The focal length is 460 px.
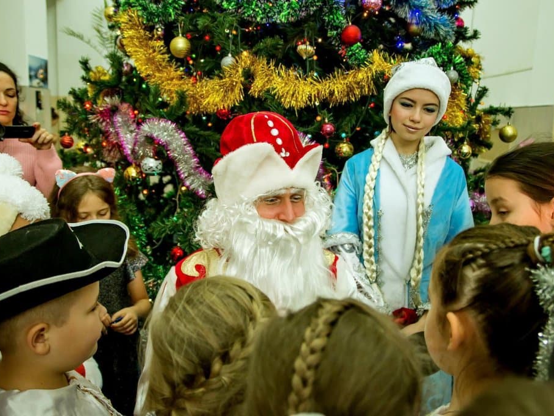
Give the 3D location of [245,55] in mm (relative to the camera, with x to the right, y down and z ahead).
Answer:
(-190, -935, 2829)

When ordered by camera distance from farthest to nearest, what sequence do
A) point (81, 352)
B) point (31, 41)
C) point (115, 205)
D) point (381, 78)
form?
point (31, 41) > point (381, 78) > point (115, 205) > point (81, 352)

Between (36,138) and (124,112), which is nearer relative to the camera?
(36,138)

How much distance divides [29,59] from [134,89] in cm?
298

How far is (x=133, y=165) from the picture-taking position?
9.87 ft

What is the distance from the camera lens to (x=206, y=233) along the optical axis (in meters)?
1.87

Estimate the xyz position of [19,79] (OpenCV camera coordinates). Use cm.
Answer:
(-270, -134, 487)

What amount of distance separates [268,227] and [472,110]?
2060 millimetres

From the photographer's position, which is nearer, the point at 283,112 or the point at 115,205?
the point at 115,205

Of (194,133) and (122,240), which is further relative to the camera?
(194,133)

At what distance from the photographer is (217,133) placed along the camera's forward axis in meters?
3.04

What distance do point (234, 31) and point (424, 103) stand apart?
1.36m

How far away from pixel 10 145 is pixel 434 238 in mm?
2284

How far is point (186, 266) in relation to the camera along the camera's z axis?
5.85 feet

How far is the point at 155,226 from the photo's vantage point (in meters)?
2.93

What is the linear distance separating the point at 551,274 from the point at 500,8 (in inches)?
199

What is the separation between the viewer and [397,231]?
223 cm

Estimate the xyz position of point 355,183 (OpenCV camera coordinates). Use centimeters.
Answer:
(39, -12, 229)

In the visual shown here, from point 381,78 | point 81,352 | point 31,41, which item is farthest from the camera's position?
point 31,41

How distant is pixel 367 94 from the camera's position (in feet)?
9.68

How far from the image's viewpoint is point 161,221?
3023 millimetres

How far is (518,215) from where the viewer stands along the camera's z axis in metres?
1.49

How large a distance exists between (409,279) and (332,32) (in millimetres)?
1577
